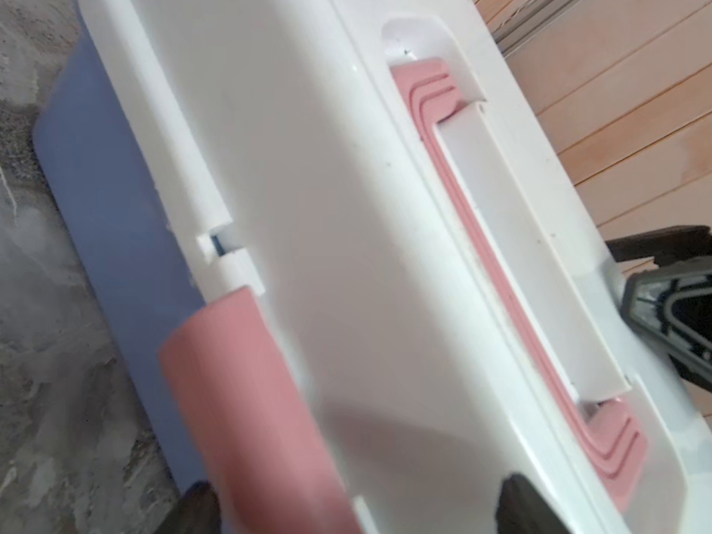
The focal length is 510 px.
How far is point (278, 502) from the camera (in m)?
0.091
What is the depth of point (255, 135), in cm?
12.2
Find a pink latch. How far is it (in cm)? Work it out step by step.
Location: (232, 388)
Edge pixels: (209, 475), (317, 427)
Span in pixels = √((317 - 209)² + (475 - 427)²) = 118 px
Real span ≈ 2.1 cm
Distance = focal length × real span / span in pixels = 510 × 2.1 / 118 = 9.1 cm
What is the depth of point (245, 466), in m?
0.092
